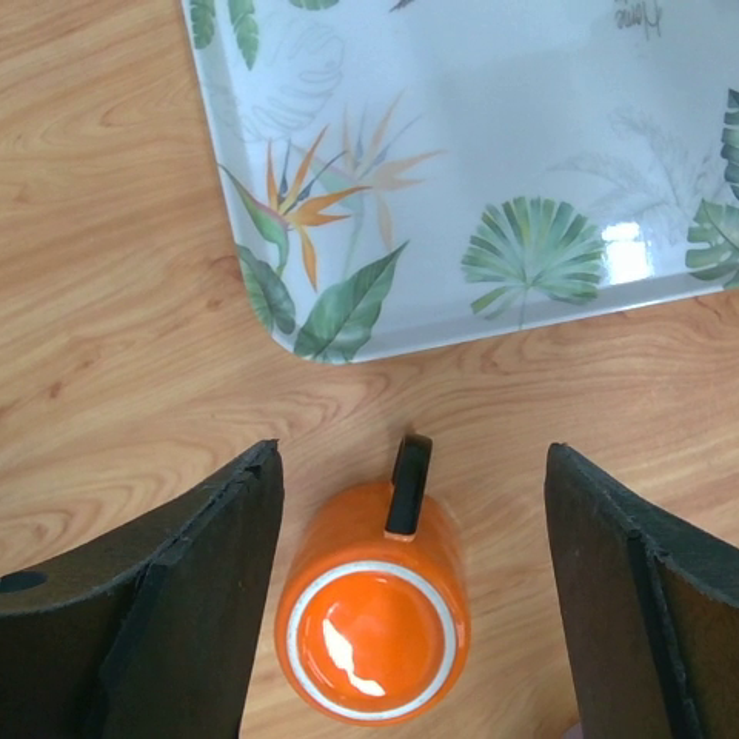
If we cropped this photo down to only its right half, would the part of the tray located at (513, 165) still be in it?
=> yes
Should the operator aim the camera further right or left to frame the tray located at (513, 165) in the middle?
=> right
